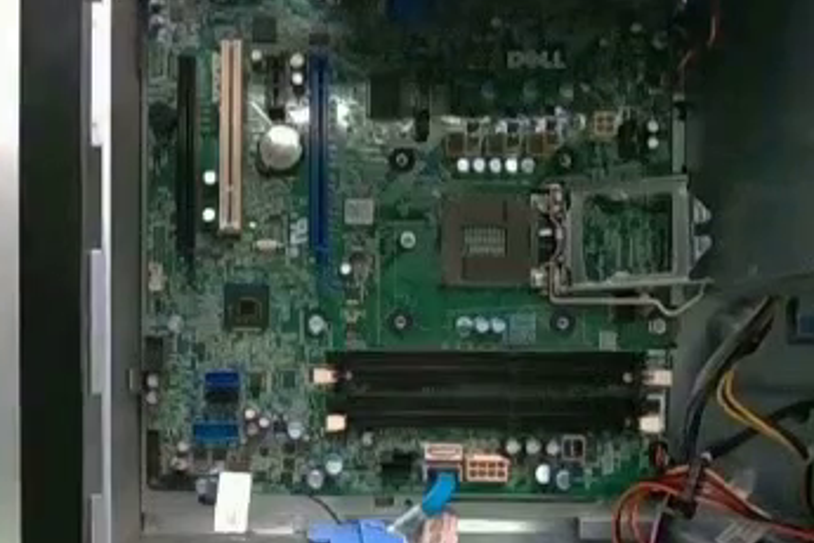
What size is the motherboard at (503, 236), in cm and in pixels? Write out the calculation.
Real size ≈ 25.2 cm
Edge pixels: (144, 229), (700, 241)
Apparent size = √((700 - 144)² + (241 - 229)²) = 556 px
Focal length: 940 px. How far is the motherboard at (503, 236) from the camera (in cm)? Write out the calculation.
Depth = focal length × real size / apparent size = 940 × 25.2 / 556 = 42.6 cm
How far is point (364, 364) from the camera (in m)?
0.433
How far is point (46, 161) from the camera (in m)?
0.283
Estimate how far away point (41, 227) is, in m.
0.284
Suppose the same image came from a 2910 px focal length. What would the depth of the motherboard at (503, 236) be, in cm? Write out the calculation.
Depth = focal length × real size / apparent size = 2910 × 25.2 / 556 = 131.9 cm
